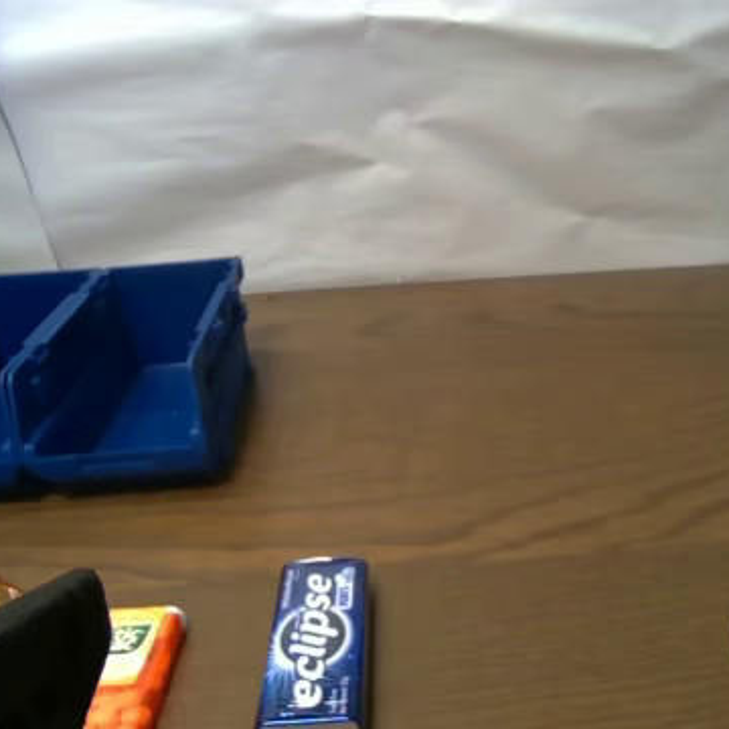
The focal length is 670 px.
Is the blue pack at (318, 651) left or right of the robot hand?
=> Left
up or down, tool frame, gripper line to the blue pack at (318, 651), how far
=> Down by 0.143 m
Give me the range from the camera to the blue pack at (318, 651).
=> 0.256 m
